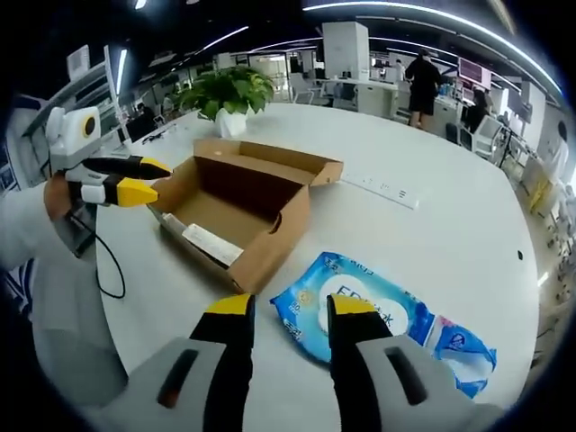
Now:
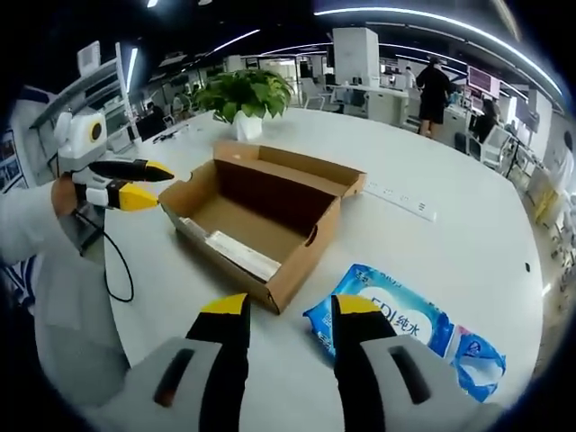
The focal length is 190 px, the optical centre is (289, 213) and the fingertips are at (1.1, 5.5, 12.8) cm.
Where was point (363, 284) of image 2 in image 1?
[332, 272]
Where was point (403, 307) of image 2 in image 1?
[375, 296]
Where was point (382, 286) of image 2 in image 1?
[353, 274]
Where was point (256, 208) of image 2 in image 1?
[234, 201]
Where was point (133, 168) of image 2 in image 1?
[128, 165]
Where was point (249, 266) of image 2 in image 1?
[216, 254]
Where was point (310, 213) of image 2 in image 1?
[282, 203]
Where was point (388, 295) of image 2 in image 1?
[359, 283]
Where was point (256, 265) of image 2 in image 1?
[223, 253]
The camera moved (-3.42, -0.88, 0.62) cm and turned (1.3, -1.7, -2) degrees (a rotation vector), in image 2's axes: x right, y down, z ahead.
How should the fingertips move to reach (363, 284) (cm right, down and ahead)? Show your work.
Same point in image 1: (332, 272)
Lens distortion: too large to triangulate
Depth by eye ≈ 20.6 cm
Right of the camera ≈ 8.9 cm
Down from the camera ≈ 8.7 cm
Offset = (right, down, depth) − fingertips = (8.9, 8.7, 20.6) − (1.1, 5.5, 12.8) = (7.8, 3.2, 7.8) cm
Would closing now pinch that exact spot? no
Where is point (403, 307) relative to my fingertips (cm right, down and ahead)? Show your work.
Same point in image 1: (375, 296)
Lens distortion: too large to triangulate
Depth by eye ≈ 17.1 cm
Right of the camera ≈ 13.2 cm
Down from the camera ≈ 10.9 cm
Offset = (right, down, depth) − fingertips = (13.2, 10.9, 17.1) − (1.1, 5.5, 12.8) = (12.1, 5.4, 4.3) cm
Would closing now pinch that exact spot? no
